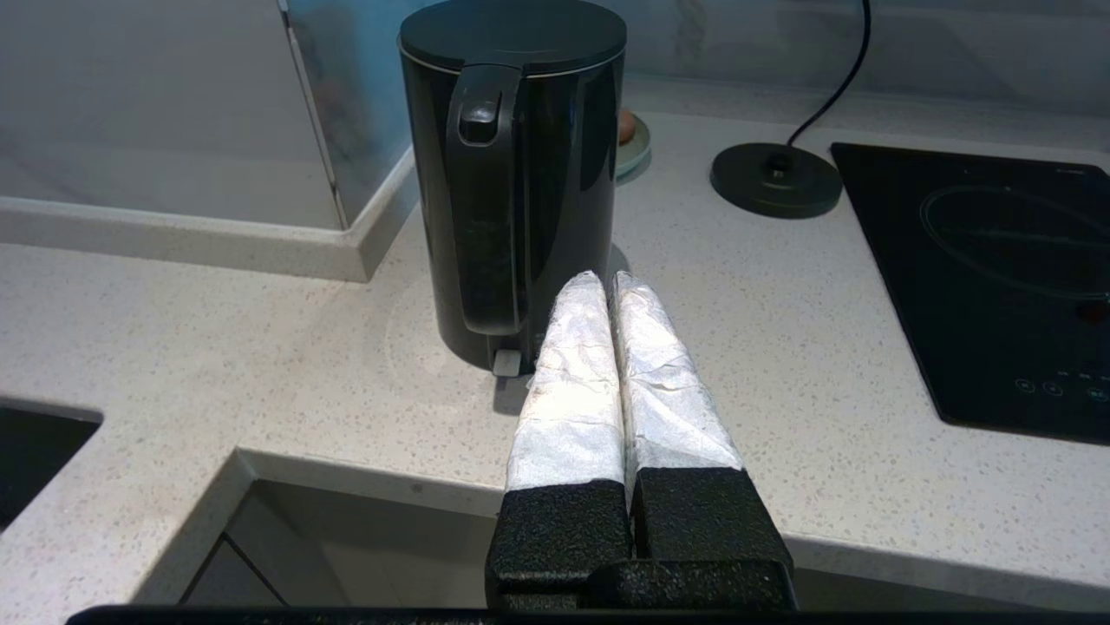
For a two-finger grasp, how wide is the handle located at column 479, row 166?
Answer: 0.031 m
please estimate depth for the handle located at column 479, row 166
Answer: 0.250 m
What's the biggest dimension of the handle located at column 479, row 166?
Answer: 0.137 m
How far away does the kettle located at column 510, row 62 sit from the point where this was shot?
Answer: 0.273 m
